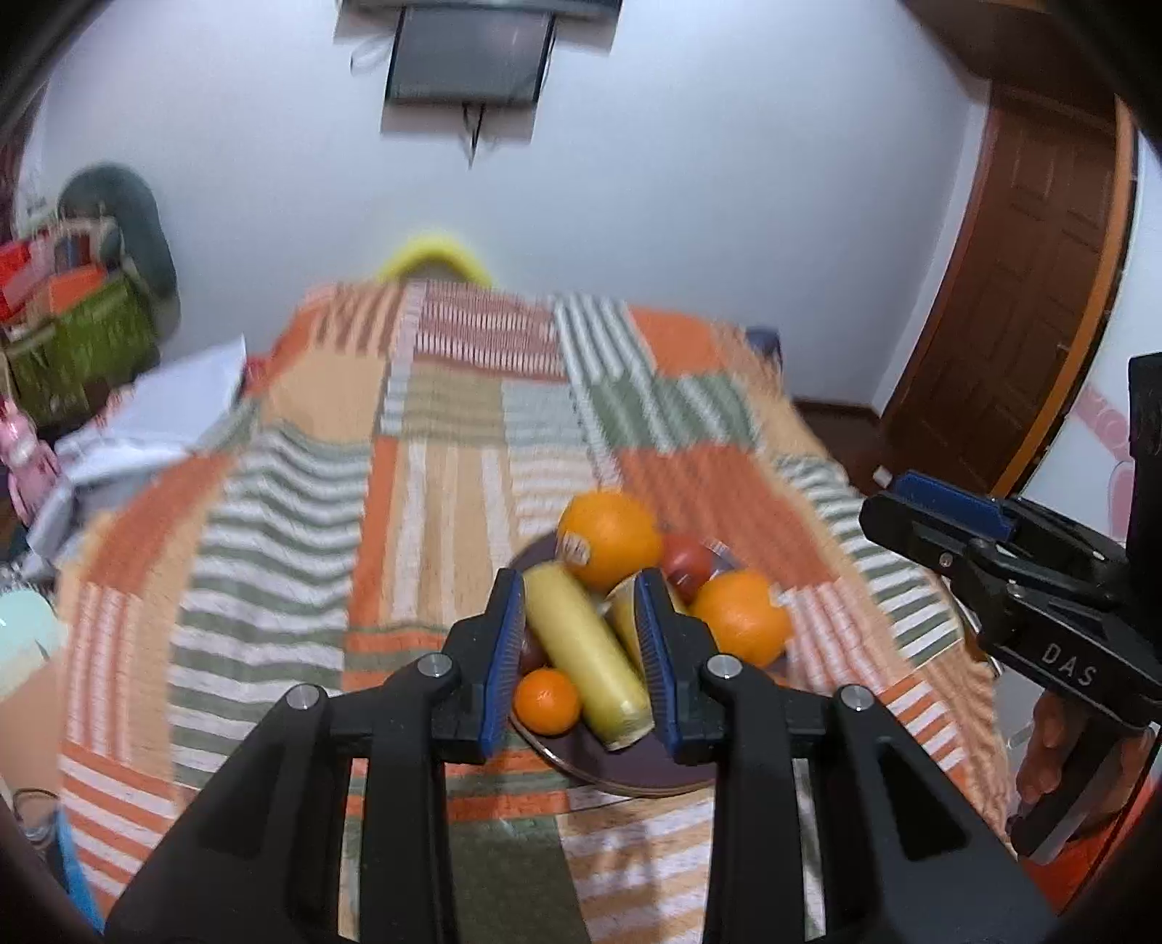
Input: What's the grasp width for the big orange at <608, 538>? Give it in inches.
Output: Around 2.4in.
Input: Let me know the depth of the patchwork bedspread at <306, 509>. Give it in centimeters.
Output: Around 28.0cm.
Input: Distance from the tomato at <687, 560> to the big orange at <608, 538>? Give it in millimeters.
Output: Around 64mm.
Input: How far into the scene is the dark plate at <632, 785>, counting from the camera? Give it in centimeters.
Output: Around 18.2cm.
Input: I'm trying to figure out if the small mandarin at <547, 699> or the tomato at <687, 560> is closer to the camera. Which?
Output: The small mandarin.
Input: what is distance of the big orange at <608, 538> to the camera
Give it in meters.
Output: Around 0.239m.
